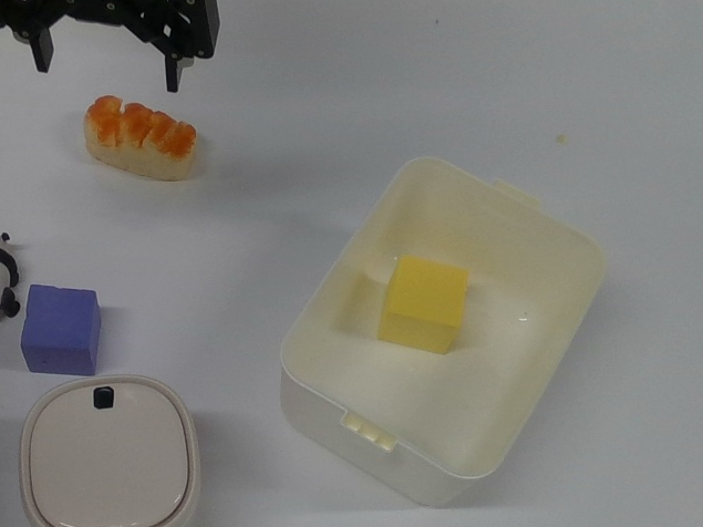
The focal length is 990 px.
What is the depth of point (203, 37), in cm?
62.6
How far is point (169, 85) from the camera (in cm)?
68.4
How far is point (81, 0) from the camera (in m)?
0.616
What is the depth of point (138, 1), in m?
0.608
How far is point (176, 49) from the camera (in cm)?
64.3
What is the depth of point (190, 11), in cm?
60.6
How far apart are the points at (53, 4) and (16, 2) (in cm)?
5.0
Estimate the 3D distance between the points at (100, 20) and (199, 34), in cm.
6.5
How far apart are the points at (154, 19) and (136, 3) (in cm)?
2.2
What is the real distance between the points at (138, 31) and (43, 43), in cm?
8.7
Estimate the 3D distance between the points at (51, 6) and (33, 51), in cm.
6.2
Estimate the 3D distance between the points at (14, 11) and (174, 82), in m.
0.115
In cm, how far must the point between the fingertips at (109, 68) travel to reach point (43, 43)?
4.8
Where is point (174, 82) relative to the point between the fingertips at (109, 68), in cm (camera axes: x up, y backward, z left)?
-1.4, 1.6, -4.7
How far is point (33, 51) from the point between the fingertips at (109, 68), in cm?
5.4
